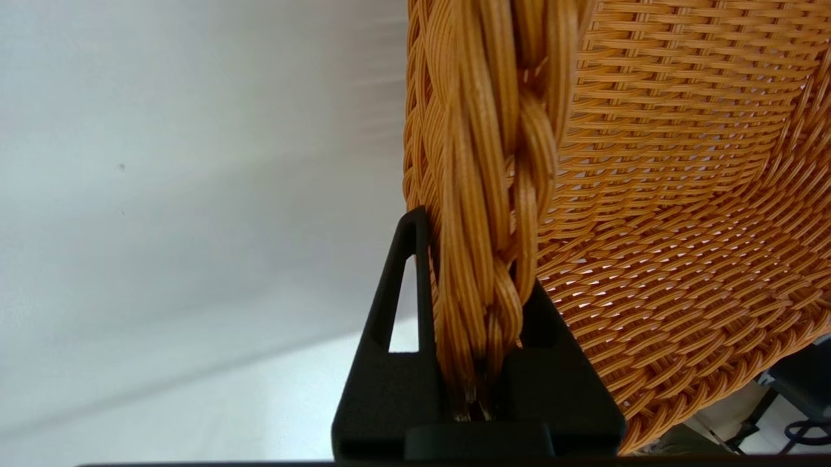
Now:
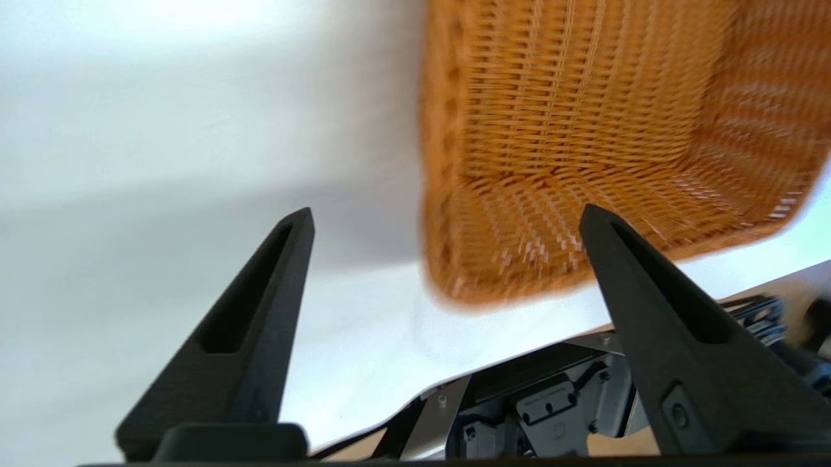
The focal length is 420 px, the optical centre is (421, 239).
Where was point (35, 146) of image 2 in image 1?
out of view
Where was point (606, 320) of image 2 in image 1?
hidden
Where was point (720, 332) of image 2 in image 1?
on the gripper
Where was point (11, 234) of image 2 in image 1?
out of view
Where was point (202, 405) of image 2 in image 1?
on the gripper
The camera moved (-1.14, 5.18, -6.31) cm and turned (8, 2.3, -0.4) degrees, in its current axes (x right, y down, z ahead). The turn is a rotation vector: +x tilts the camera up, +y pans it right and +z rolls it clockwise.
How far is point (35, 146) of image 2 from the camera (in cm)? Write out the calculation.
Match in image 1: out of view, so can't triangulate
Estimated depth ≈ 18.5 cm
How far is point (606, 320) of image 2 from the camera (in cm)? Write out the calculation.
Match in image 1: hidden, so can't triangulate
Estimated depth ≈ 40.9 cm
